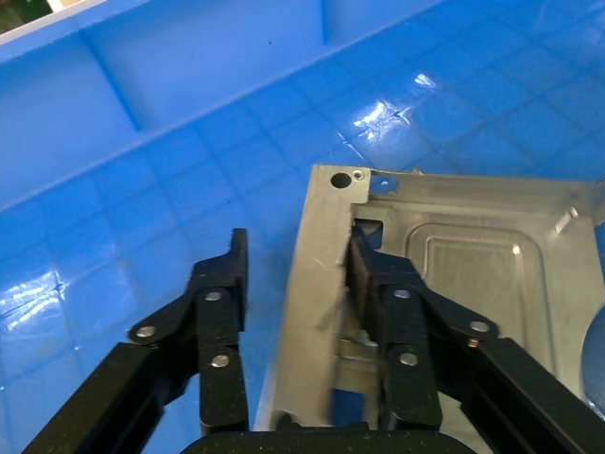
What's the distance from my viewpoint to the point at (223, 177)? Reply in plain English.
The camera depth at the point at (223, 177) is 0.285 meters.

Roughly how far is the point at (573, 130) from the point at (75, 197) in the actual scene? Reply in plain English.
A straight line from the point at (573, 130) to the point at (75, 197) would be 0.343 meters long.

From this vantage point, how far off is the point at (94, 270)? Reply in plain English.
The z-distance from the camera to the point at (94, 270) is 0.252 meters.

How far from the camera would you say the point at (75, 197) is? Reply in plain English.
The image puts the point at (75, 197) at a depth of 0.291 meters.

Please determine how far apart the point at (168, 222) and the point at (161, 211) are. Reply in plain English.
The 3D distance between the point at (168, 222) and the point at (161, 211) comes to 0.013 meters.

Estimate the real-world distance between the point at (223, 177) and the point at (268, 130). Reply in plain English.
The segment joining the point at (223, 177) and the point at (268, 130) has a length of 0.052 meters.

What depth would a depth sensor at the camera report for the point at (161, 211)? Reply in plain English.
The image puts the point at (161, 211) at a depth of 0.274 meters.

depth from camera for the point at (168, 222)
Reply in plain English.
The estimated depth of the point at (168, 222) from the camera is 0.267 meters.

